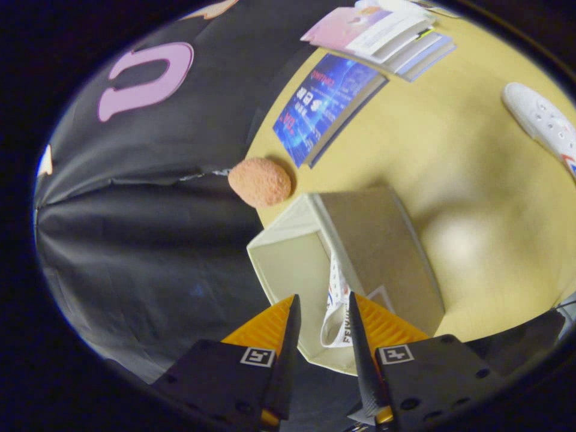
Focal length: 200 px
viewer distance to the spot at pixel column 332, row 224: 0.172 m
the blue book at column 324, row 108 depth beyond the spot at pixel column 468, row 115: 0.173 m
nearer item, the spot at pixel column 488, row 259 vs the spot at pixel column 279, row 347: the spot at pixel column 279, row 347
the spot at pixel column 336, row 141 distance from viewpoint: 0.358 m
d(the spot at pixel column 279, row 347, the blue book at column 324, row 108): 0.400 m
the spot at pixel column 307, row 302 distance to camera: 0.327 m
